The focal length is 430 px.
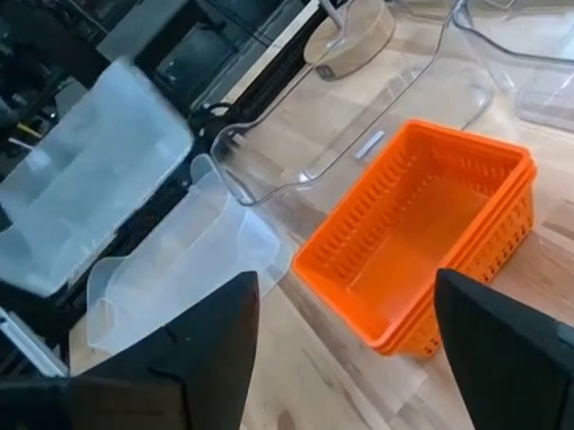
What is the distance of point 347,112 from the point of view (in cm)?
52.8

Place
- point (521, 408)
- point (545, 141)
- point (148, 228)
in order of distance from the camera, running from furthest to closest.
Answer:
point (148, 228), point (545, 141), point (521, 408)

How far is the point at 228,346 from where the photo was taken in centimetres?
7.6

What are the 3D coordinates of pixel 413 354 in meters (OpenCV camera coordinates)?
(0.084, 0.092, 0.276)

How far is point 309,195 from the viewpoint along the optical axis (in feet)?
1.591

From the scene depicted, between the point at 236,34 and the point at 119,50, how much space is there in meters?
2.530

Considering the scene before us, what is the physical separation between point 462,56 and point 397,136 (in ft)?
0.612

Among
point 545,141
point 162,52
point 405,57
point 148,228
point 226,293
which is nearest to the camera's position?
point 226,293

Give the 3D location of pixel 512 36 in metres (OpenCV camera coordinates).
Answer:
(0.228, -0.181, 0.415)

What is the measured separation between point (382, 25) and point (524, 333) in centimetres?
56.5

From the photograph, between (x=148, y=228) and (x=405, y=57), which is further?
(x=148, y=228)

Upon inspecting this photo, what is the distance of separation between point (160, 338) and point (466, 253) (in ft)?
0.741

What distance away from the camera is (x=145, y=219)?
70.4 cm

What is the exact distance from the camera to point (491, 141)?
0.268 m

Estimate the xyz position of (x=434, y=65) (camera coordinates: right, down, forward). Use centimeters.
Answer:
(16.7, -17.0, 47.1)

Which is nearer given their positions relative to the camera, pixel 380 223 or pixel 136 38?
pixel 380 223

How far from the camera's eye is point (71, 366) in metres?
0.627

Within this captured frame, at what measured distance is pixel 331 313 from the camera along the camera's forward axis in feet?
1.218

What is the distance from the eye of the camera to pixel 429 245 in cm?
33.1

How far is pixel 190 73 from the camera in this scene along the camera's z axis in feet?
11.068

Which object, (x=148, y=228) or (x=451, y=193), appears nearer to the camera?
(x=451, y=193)

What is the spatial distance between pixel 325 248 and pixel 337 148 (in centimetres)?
19.8

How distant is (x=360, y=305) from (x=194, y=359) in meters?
0.282
